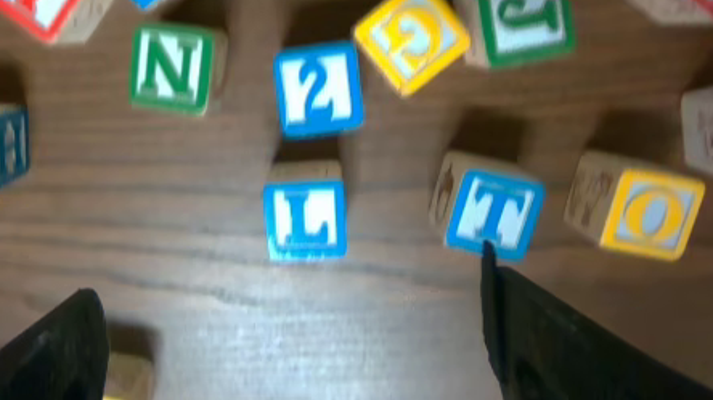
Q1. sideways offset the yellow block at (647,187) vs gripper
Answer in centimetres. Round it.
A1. 13 cm to the right or so.

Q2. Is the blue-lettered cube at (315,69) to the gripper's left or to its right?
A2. Looks like right.

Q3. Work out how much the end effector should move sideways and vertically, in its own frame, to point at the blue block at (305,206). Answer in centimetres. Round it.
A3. It's 1 cm to the right and 3 cm down.

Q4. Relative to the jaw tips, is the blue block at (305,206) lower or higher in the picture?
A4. The blue block at (305,206) is higher in the picture.

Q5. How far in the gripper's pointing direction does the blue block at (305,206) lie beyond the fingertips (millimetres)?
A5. About 94 mm.

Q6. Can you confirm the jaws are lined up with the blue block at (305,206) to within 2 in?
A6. yes

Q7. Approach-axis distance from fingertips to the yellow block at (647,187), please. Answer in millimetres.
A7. 88 mm along the approach axis.

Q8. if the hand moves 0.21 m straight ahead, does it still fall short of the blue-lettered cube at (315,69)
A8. no

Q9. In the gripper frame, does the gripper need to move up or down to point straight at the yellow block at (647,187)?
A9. Move the gripper down.

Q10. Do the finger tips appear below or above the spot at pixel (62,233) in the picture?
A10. The finger tips appear below the spot at pixel (62,233) in the picture.

